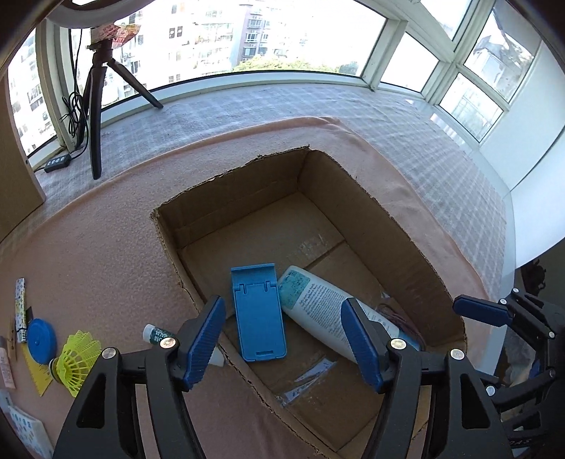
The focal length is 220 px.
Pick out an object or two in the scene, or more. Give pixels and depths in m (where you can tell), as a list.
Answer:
- green glue stick [158, 335]
- purple hair band [399, 318]
- blue round lid [41, 339]
- blue phone stand [259, 311]: 0.160 m
- white lotion bottle [325, 311]: 0.159 m
- open cardboard box [357, 187]: 0.197 m

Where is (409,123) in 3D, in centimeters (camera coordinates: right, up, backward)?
(39.7, 34.2, -54.7)

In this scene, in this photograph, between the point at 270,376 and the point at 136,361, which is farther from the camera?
the point at 270,376

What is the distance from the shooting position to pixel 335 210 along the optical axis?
22.8cm

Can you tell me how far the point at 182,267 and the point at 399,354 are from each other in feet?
0.503

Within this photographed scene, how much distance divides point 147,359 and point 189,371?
0.056ft

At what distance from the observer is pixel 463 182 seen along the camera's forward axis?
44.6 centimetres

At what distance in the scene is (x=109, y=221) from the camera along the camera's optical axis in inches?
7.45

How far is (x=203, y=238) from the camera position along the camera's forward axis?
199 millimetres

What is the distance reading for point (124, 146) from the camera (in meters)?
0.257

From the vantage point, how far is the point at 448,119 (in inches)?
36.12

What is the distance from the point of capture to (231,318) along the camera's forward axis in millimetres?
167

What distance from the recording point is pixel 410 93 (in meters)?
0.842

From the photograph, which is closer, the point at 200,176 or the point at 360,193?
the point at 360,193

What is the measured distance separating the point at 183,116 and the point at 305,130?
0.702ft

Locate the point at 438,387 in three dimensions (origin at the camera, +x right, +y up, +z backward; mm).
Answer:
(61, -60, -51)

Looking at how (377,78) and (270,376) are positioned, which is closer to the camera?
(270,376)

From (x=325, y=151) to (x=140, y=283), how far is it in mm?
305
